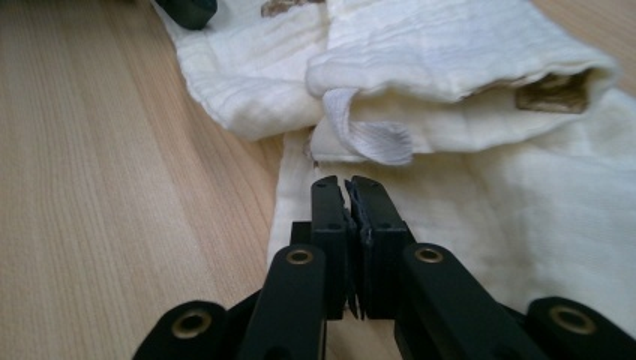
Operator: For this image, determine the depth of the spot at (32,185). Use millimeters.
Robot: 147
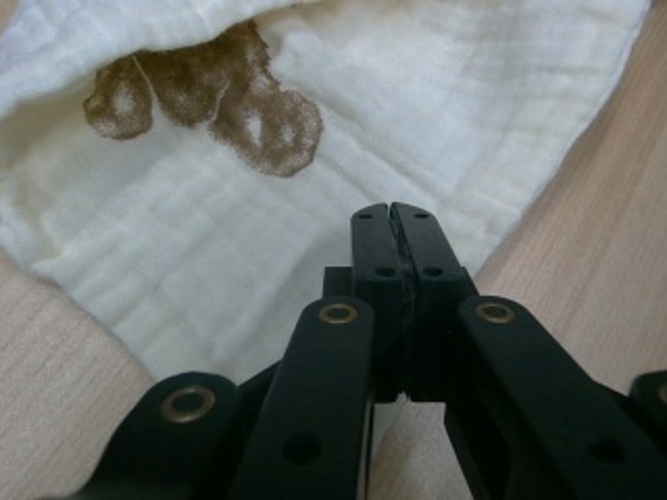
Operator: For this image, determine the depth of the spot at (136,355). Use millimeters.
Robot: 101
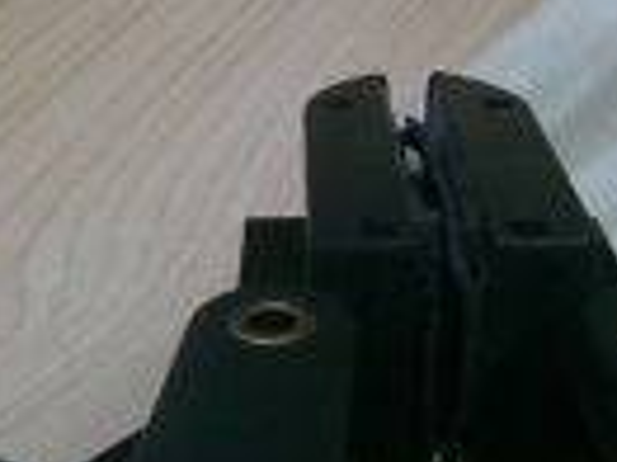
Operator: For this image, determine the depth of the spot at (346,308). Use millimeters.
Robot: 82
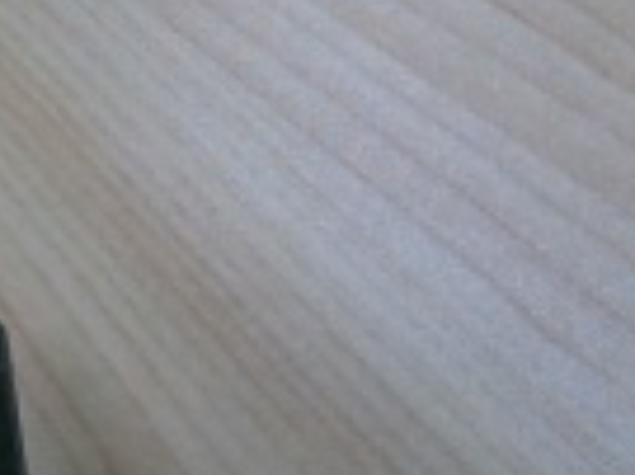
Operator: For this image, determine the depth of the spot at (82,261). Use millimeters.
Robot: 113
